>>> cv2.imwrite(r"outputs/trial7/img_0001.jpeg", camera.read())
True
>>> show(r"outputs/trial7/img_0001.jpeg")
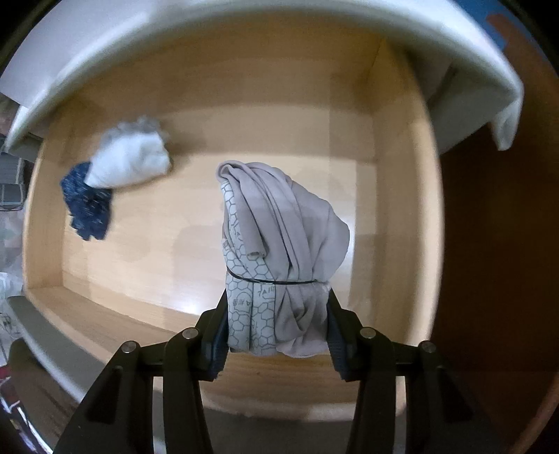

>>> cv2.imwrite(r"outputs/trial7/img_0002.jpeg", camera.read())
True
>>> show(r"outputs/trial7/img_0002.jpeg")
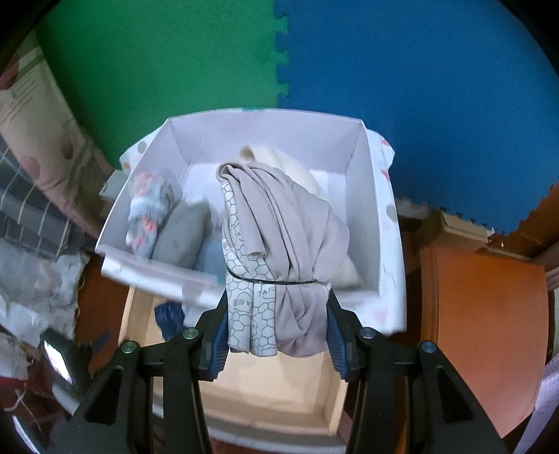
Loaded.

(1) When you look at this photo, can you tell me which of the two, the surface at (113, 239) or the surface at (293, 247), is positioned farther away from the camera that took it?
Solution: the surface at (113, 239)
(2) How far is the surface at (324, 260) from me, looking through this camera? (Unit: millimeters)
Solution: 103 millimetres
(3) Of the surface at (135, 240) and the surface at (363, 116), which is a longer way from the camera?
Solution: the surface at (363, 116)
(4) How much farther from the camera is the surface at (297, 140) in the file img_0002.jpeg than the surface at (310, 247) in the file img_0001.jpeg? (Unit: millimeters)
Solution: 240 millimetres
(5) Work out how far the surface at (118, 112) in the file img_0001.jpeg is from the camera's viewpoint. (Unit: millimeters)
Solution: 222 millimetres
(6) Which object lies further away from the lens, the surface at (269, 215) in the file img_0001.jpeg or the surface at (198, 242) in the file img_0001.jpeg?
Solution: the surface at (198, 242) in the file img_0001.jpeg
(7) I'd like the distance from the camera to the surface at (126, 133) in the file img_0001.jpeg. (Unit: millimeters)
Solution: 175 millimetres
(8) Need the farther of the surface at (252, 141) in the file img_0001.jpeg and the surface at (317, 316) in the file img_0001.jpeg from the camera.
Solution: the surface at (252, 141) in the file img_0001.jpeg
